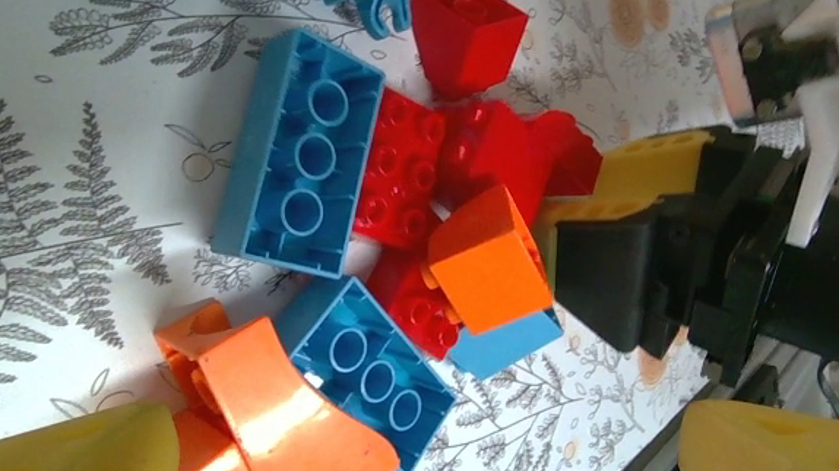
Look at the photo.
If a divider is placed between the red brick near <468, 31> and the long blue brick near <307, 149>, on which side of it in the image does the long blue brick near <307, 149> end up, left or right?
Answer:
Left.
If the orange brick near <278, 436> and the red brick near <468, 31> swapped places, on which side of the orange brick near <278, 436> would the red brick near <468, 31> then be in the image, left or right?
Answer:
Left.
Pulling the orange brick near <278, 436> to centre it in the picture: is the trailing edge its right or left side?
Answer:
Left.
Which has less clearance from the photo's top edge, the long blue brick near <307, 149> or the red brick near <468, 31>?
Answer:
The red brick.
